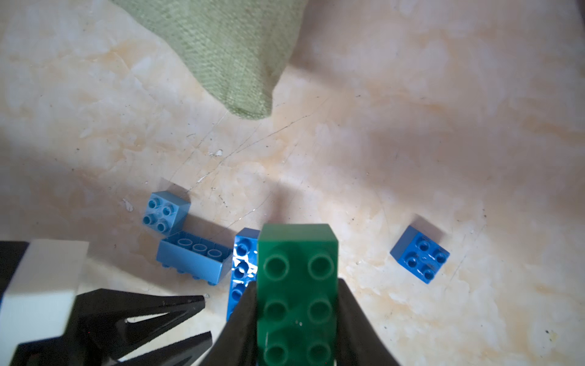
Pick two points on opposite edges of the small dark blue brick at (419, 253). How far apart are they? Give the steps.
True span ≈ 3.1 cm
Edges: (408, 270), (430, 239)
Span in pixels = √((430 − 408)² + (270 − 239)²) = 38 px
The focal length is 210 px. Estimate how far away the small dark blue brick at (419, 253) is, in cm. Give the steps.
Distance = focal length × true span ÷ span in pixels = 210 × 3.1 ÷ 38 = 17.1 cm
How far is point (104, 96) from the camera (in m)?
0.23
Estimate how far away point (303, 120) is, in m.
0.20
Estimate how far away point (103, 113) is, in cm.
22.8
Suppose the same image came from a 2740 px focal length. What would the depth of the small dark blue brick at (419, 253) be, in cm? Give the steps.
Distance = focal length × true span ÷ span in pixels = 2740 × 3.1 ÷ 38 = 223.5 cm
